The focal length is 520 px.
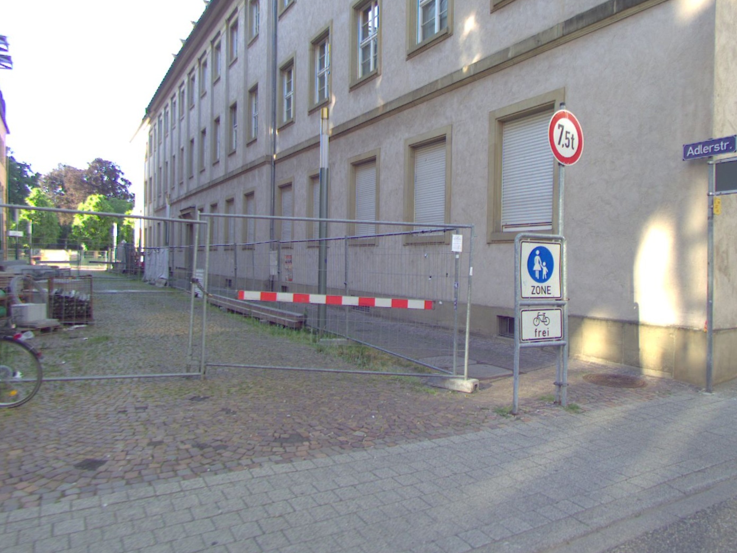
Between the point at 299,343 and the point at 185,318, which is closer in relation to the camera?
the point at 299,343

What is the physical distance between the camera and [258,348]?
8.54 m

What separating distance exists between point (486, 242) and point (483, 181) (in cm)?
114

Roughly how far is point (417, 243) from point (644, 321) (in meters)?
5.44

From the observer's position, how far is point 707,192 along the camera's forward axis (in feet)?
21.9

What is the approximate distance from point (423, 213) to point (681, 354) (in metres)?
6.29

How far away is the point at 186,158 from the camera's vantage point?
31457mm

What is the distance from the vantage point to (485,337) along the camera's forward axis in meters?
10.0

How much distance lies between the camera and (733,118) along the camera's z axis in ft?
22.3

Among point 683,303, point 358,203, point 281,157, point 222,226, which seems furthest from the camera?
point 222,226

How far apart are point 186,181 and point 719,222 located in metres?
29.7

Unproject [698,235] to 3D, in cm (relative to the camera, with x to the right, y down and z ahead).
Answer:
(420, -50, 678)

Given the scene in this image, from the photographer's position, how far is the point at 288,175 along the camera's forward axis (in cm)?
1848

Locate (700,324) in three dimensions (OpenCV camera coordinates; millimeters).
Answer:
(4223, 588, 6791)

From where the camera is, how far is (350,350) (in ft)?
28.2

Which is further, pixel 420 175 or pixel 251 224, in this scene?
pixel 251 224

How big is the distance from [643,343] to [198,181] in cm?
2612

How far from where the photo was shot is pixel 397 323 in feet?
39.6

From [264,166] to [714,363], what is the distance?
1629 cm

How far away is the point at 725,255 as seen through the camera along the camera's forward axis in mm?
6843

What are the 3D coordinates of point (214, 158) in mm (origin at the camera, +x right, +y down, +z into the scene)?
(-7888, -5804, 26532)

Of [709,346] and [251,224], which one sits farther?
[251,224]

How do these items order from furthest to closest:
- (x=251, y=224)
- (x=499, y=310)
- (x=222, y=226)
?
(x=222, y=226), (x=251, y=224), (x=499, y=310)
